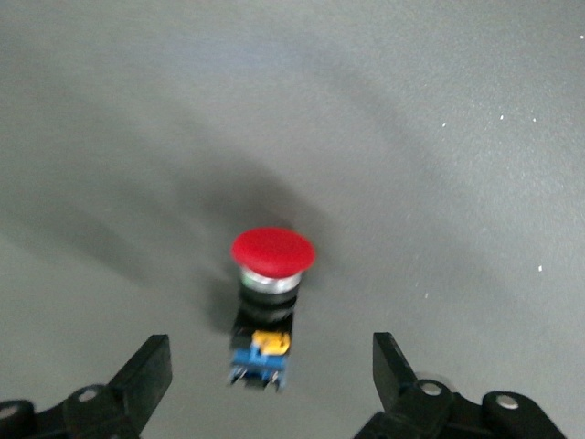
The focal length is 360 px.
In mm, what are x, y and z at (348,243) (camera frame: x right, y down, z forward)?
(27, 10, 182)

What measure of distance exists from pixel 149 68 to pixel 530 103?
167 millimetres

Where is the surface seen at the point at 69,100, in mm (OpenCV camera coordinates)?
(-104, -57, 162)

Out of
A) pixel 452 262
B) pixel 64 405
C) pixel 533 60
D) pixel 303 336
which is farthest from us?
pixel 303 336

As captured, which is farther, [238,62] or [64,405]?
[238,62]

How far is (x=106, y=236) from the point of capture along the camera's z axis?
189 mm

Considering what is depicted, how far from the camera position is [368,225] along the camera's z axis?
0.583ft

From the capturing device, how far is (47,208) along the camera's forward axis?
0.604 ft

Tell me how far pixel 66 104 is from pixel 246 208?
0.314 ft

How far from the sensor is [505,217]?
0.565 feet

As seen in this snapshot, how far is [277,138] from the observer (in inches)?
6.44

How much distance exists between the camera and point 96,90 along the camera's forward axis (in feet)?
0.52

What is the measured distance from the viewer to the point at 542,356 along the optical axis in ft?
0.67

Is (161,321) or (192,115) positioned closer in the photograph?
(192,115)

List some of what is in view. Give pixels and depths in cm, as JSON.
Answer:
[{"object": "upright red button", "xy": [271, 266], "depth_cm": 15.7}]

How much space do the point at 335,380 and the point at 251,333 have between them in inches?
3.12

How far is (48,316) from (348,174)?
19.7 cm

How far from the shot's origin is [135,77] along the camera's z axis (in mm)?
157
